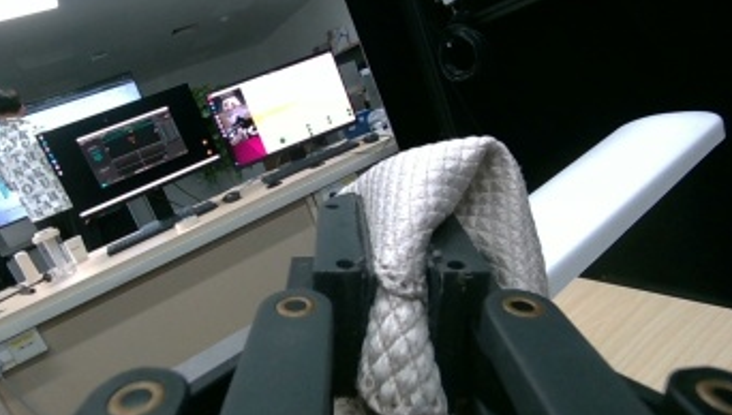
Tell me if point (694, 240) is nearer to the camera than 70 centimeters. (yes/no)
no
Could you check which is nearer to the camera, point (388, 262) or point (176, 319)?
point (388, 262)
Of point (170, 324) and point (260, 330), is the latter farther from the camera? (yes/no)
no
the depth at point (144, 319), in centimeters? Roughly is fine.
154
At what distance from the camera does point (287, 7) appear, in centimeters? Roughly is fine.
564
